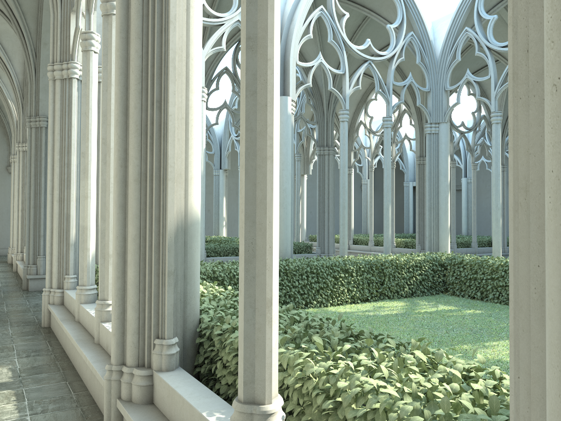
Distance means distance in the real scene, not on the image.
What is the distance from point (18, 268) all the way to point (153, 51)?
13.5 m

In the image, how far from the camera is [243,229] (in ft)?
7.46

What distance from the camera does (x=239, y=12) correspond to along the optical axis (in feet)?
30.2

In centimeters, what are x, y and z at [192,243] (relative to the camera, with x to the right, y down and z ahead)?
(-68, 25, 376)

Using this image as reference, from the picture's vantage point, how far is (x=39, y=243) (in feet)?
37.2

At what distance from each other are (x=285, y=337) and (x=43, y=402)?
2.80m

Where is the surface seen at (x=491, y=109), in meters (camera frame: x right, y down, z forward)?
(4.65, -2.23, 10.73)

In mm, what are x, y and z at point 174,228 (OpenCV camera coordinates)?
(-764, 128, 3501)

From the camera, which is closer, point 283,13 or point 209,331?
point 209,331

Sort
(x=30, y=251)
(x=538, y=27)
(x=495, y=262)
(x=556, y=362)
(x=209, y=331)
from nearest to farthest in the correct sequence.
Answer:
(x=556, y=362), (x=538, y=27), (x=209, y=331), (x=495, y=262), (x=30, y=251)

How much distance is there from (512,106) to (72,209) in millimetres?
7254

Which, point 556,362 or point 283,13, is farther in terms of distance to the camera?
point 283,13

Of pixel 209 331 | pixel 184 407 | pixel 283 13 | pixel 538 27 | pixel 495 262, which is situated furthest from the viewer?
pixel 283 13

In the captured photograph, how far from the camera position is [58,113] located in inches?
296

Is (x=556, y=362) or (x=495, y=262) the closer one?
(x=556, y=362)

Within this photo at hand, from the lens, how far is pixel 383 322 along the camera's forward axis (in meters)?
7.60

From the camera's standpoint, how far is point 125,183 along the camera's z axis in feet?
11.8

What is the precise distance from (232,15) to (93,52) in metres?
3.57

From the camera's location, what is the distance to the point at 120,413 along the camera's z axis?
3.51 metres

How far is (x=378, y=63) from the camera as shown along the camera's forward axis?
59.6 ft

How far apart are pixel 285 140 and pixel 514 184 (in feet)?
27.4

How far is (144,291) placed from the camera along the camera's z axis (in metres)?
3.53

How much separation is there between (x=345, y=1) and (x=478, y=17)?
11.2ft
